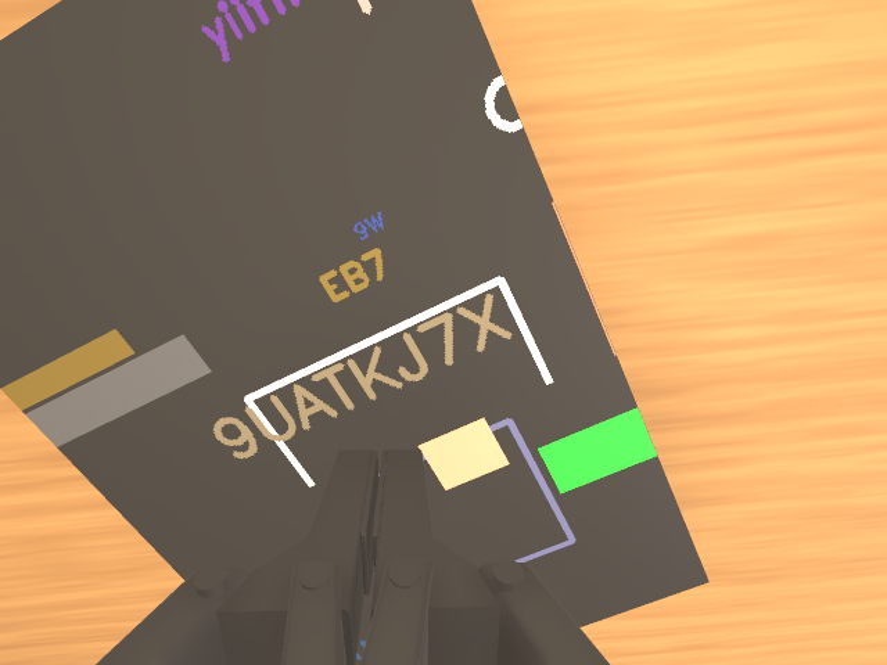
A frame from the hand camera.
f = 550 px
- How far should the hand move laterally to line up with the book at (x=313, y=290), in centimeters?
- 1.6 centimeters left
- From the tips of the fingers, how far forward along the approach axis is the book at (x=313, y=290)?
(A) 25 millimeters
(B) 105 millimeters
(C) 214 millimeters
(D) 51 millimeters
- (A) 25 millimeters
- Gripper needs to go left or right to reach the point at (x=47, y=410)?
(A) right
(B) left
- (B) left
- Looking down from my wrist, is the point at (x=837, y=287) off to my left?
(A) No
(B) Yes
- (A) No
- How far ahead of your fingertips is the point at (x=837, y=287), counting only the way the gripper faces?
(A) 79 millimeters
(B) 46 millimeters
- (B) 46 millimeters
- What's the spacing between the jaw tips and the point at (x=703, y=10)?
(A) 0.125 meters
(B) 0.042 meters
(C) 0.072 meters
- (A) 0.125 meters
